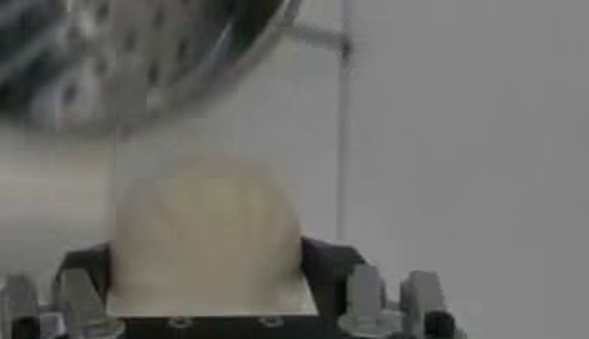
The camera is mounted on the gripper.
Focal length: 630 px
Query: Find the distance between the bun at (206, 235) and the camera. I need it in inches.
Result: Somewhere near 9 inches.
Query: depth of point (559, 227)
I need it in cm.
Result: Around 46 centimeters.
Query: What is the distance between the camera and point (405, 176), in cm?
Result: Approximately 57 centimeters.
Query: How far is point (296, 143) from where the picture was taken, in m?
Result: 0.58 meters, roughly.
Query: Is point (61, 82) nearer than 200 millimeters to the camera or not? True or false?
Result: False.
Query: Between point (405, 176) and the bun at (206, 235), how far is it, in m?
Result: Approximately 0.36 meters.
